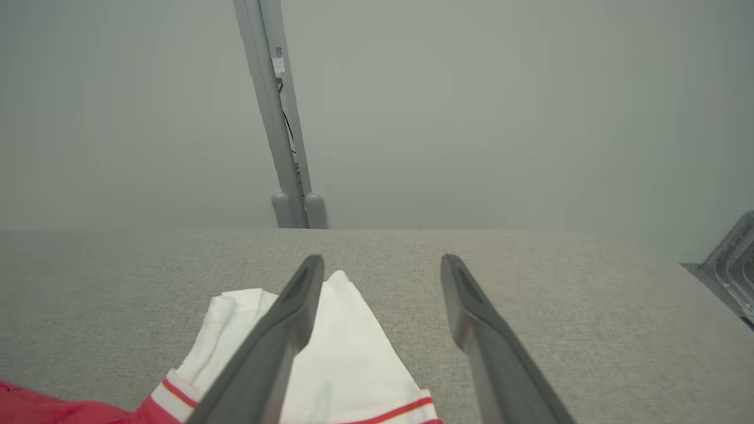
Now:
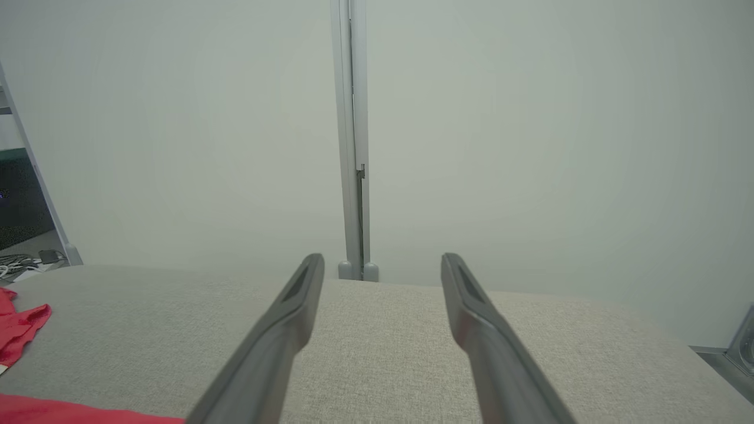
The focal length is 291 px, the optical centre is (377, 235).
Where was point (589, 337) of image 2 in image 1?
[608, 303]
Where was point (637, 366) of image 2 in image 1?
[677, 351]
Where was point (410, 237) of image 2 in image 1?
[361, 156]
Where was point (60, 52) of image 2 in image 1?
out of view
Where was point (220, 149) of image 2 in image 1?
[62, 41]
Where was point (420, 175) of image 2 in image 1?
[367, 64]
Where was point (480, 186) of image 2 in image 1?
[451, 80]
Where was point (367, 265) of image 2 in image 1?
[309, 196]
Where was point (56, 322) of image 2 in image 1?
out of view
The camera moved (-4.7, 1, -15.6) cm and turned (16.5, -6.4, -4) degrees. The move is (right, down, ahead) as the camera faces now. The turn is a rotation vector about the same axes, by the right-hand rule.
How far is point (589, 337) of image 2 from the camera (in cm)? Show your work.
Match in image 1: (608, 303)
Lens distortion: small
Without the rotation = (608, 303) rotated by (-16.5, 6.4, 4) degrees = (695, 438)
Parallax in x = 695 − 589 = 106 px
Pixels from centre = 695 − 377 = 318 px
Depth = (focal length × move right − pixels from centre × move ahead) / parallax = (291 × (-4.7) − 318 × (-15.6)) / 106 = (-1367.7 − (-4960.8)) / 106 = 3593.1 / 106 = 33.9 cm
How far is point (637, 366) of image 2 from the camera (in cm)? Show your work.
Match in image 1: (677, 351)
Lens distortion: too large to triangulate
Estimated depth ≈ 29.6 cm
